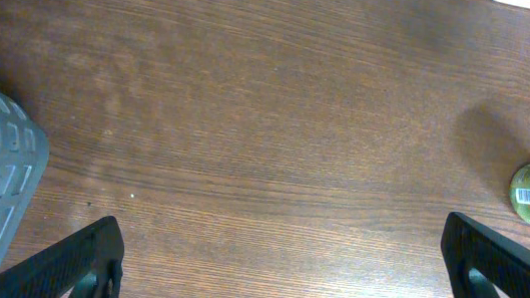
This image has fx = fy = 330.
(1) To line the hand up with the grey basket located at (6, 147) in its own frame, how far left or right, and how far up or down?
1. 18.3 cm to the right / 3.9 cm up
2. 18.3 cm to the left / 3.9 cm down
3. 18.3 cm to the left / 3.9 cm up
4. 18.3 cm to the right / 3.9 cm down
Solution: 2
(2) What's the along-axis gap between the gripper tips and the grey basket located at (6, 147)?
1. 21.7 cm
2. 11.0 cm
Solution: 2
